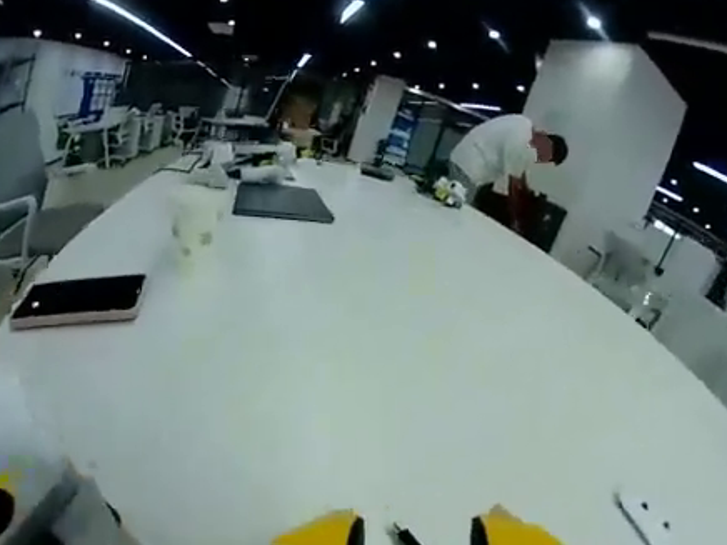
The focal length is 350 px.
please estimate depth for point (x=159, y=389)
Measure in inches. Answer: 8.9in.
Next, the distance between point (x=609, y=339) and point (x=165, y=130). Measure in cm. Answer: 605.0cm.
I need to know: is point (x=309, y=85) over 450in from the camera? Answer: No.
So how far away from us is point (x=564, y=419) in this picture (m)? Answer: 0.292m.
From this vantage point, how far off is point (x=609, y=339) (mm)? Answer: 532mm.
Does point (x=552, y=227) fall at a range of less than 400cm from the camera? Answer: Yes.
